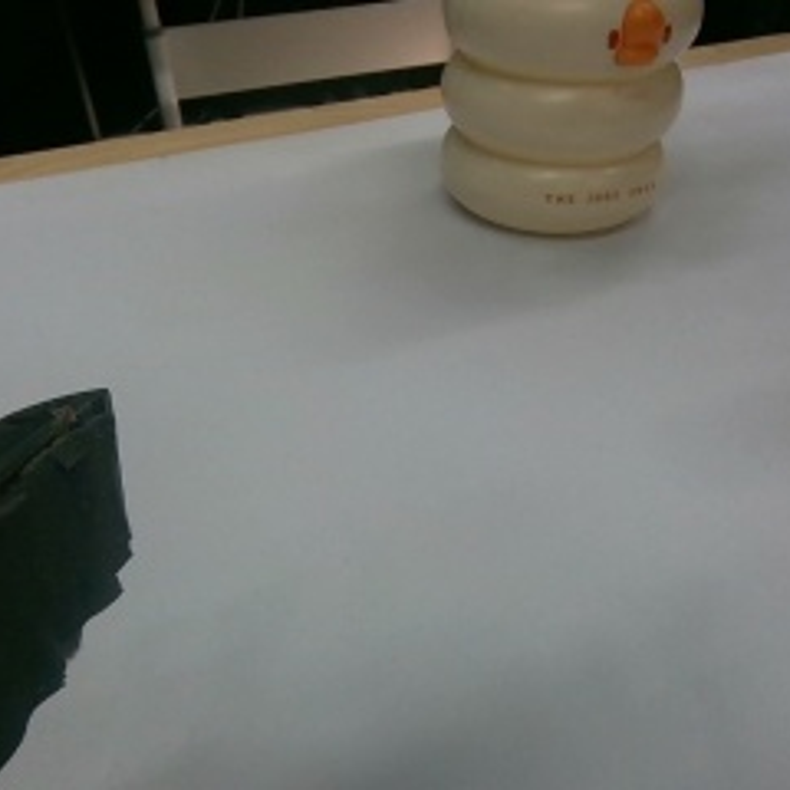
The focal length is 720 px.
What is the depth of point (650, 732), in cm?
15.0
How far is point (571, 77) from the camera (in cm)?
26.7
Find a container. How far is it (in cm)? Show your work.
Position in the image: (554, 139)
Opposite edges: (452, 118), (673, 118)
Span in the image = 673 − 452 = 221 px
Actual span ≈ 8.8 cm
Depth = focal length × actual span ÷ span in the image = 720 × 8.8 ÷ 221 = 28.7 cm
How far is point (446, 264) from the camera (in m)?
0.299
